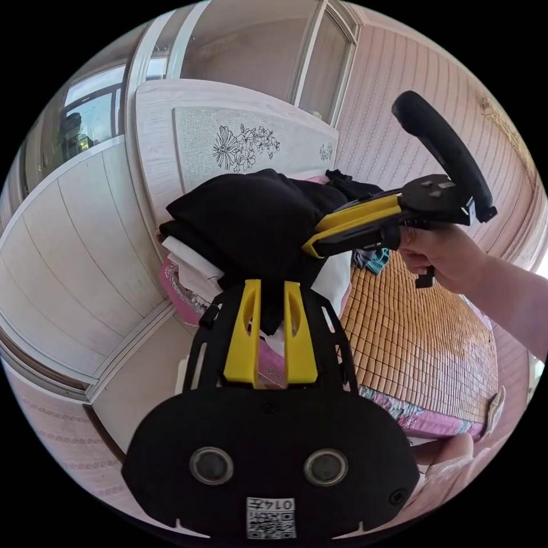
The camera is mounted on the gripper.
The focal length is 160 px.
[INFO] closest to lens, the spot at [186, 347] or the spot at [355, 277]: spot at [355, 277]
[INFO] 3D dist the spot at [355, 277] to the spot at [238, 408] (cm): 54.7
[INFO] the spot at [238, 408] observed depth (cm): 4.4
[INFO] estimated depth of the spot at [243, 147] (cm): 45.6
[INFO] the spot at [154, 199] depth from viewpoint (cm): 30.9
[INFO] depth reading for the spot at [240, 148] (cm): 44.7
